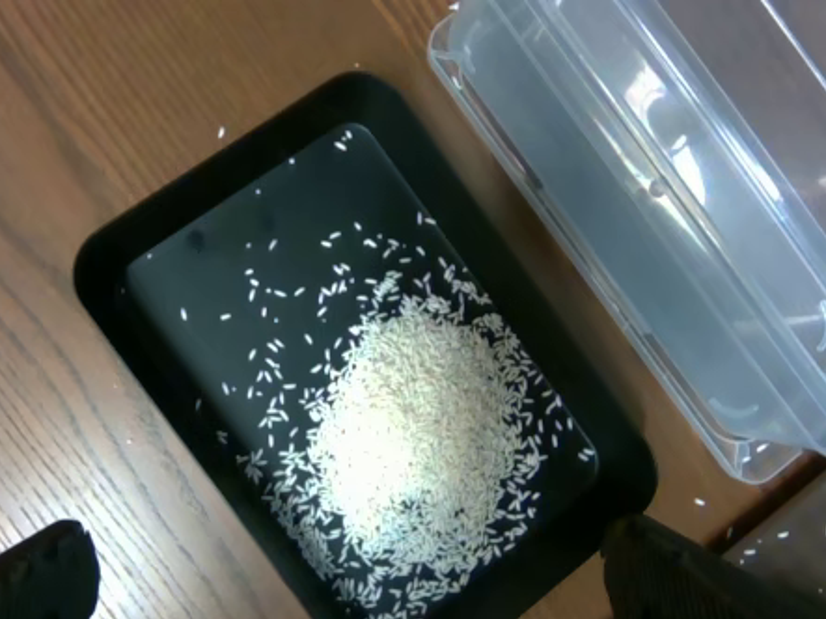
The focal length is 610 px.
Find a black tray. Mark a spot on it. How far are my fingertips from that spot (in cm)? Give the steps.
Where the fingertips would meet: at (340, 551), depth ≈ 9.5 cm
Black tray: at (252, 198), depth ≈ 33.0 cm
Forward = object depth − fingertip depth = 33.0 − 9.5 = 23.5 cm
Right of the fingertips ≈ -5.0 cm
Down from the fingertips ≈ -10.9 cm
Total distance = √(forward² + right² + down²) = √(23.5² + (-5.0)² + (-10.9)²) = 26.4 cm
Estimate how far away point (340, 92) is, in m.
0.329
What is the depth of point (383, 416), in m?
0.331
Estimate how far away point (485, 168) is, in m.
0.348
